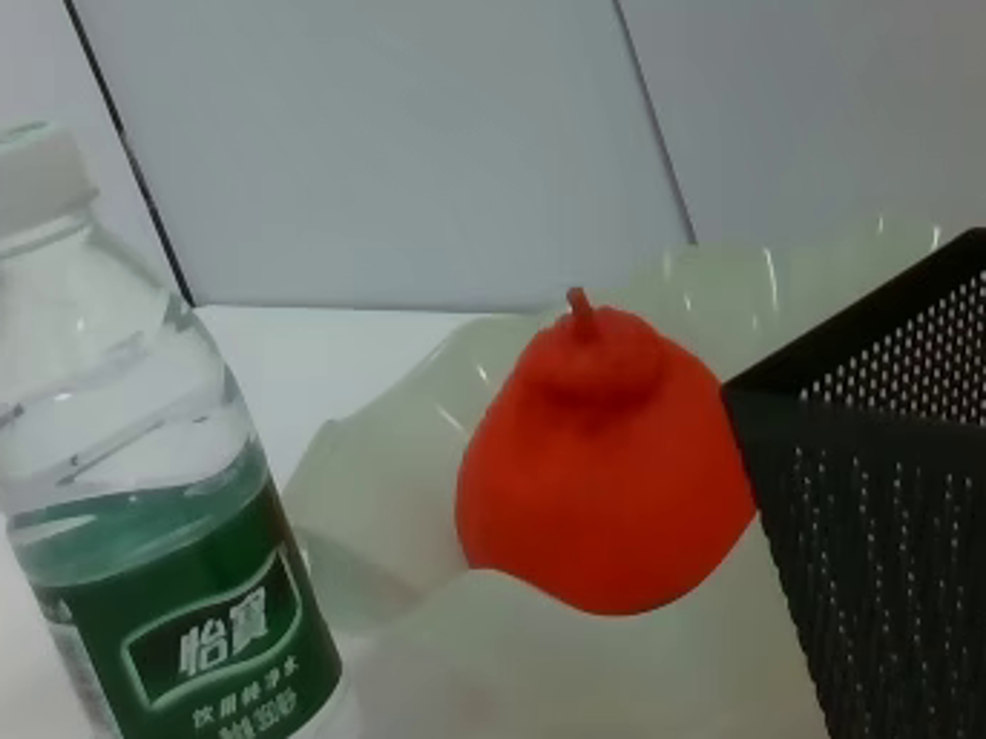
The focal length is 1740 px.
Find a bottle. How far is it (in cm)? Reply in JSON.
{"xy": [125, 467], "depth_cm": 38.7}
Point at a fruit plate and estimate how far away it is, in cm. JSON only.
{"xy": [694, 665], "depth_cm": 38.1}
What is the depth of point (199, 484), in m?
0.39
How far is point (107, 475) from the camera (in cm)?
38.6
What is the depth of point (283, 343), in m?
0.83
